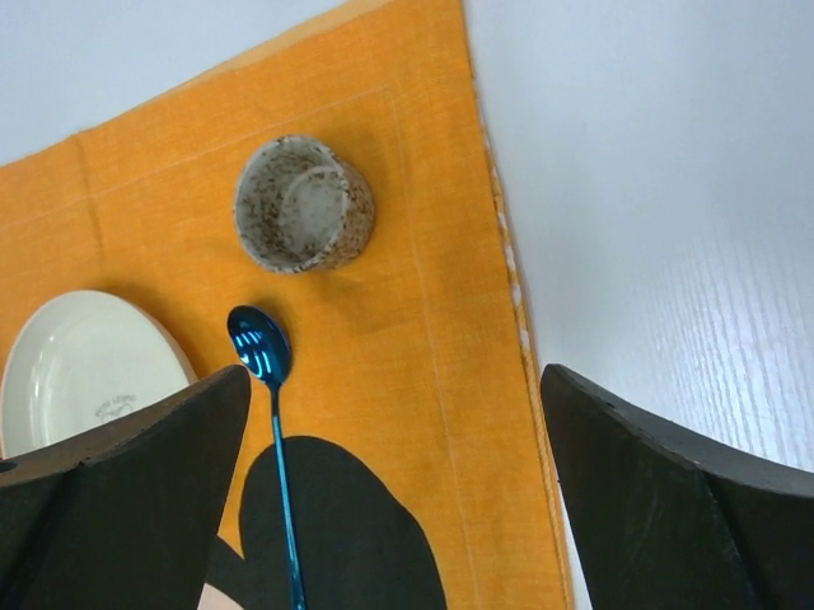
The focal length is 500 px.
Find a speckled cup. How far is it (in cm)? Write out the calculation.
Position in the image: (303, 203)
Edges: (234, 211), (371, 194)
Span in pixels = √((371 - 234)² + (211 - 194)²) = 138 px
True span ≈ 7.5 cm
Depth = focal length · true span / span in pixels = 500 · 7.5 / 138 = 27.2 cm
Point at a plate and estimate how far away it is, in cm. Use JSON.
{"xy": [92, 361], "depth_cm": 36.6}
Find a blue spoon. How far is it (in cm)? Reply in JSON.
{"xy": [261, 343], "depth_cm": 28.8}
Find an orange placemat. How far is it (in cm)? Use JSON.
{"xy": [408, 378], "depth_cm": 27.3}
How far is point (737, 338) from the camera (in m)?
0.218
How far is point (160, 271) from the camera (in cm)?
34.1
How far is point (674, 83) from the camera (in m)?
0.224
